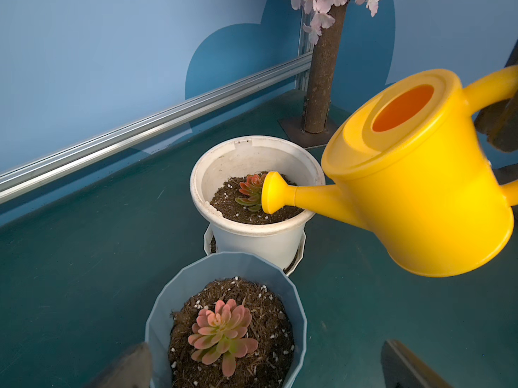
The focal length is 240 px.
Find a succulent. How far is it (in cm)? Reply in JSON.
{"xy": [220, 327], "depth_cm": 22.3}
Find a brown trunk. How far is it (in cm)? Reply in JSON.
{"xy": [324, 58], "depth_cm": 48.3}
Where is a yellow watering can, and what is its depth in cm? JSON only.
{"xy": [416, 189], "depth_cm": 15.0}
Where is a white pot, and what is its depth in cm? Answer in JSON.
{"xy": [246, 155], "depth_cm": 34.4}
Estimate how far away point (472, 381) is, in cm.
28.9
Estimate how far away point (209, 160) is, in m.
0.31
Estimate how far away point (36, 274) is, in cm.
35.6
